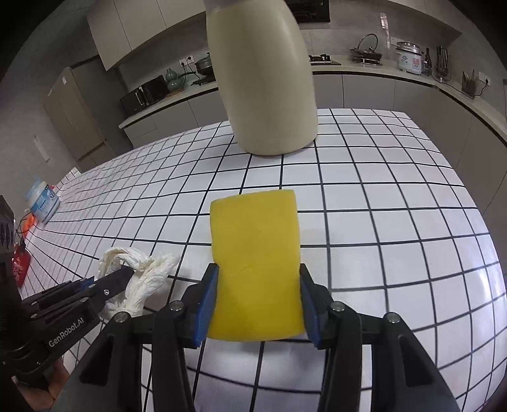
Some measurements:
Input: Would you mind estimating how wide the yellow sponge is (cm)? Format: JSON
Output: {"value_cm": 4}
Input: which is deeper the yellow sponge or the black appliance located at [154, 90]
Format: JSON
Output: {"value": "black appliance"}
